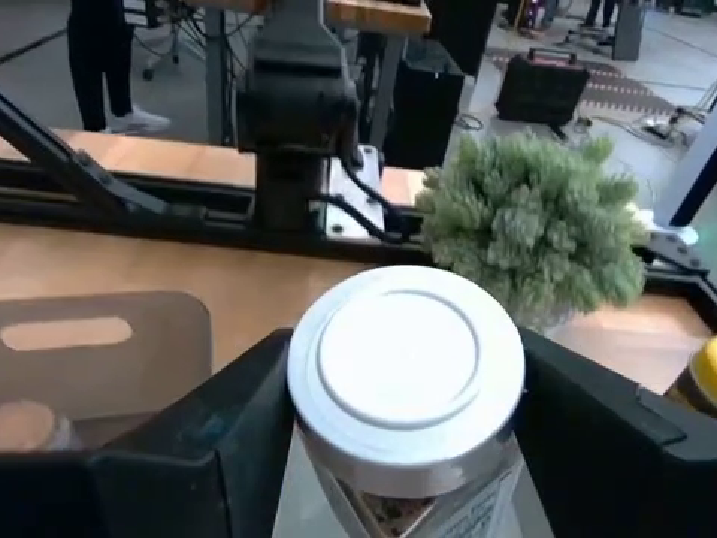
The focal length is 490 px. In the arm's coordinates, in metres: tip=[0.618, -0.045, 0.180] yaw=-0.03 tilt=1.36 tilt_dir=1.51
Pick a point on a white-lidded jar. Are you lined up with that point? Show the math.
White-lidded jar: at (407, 356)
Where the gripper would land if lowered straight down: (397, 351)
Gap right in the picture ≈ -0.002 m
Gap up in the picture ≈ -0.016 m
Picture right, in the arm's axes = (cos(yaw), sin(yaw)) = (cos(-0.03), sin(-0.03)) = (1.000, -0.030)
Picture up, in the arm's axes = (-sin(yaw), cos(yaw)) = (0.030, 1.000)
Move = gap right × picture right + gap up × picture up = -0.002 × (1.000, -0.030) + (-0.016) × (0.030, 1.000) = (-0.002, -0.016) m
Target = tip + move = (0.618, -0.045) + (-0.002, -0.016) = (0.616, -0.061) m
Distance to move = √((-0.002)² + (-0.016)²) = 0.016 m
Lined up (within 0.02 m)? 0.016 < 0.02, so yes
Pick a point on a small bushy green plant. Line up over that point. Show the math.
Small bushy green plant: at (531, 224)
Where the gripper would land if lowered straight down: (397, 351)
Gap right in the picture ≈ 0.114 m
Gap up in the picture ≈ 0.198 m
Picture right, in the arm's axes = (cos(yaw), sin(yaw)) = (cos(-0.03), sin(-0.03)) = (1.000, -0.030)
Picture up, in the arm's axes = (-sin(yaw), cos(yaw)) = (0.030, 1.000)
Move = gap right × picture right + gap up × picture up = 0.114 × (1.000, -0.030) + 0.198 × (0.030, 1.000) = (0.120, 0.195) m
Target = tip + move = (0.618, -0.045) + (0.120, 0.195) = (0.738, 0.150) m
Distance to move = √(0.120² + 0.195²) = 0.229 m
Lined up already (within 0.02 m)? 0.229 ≥ 0.02, so no
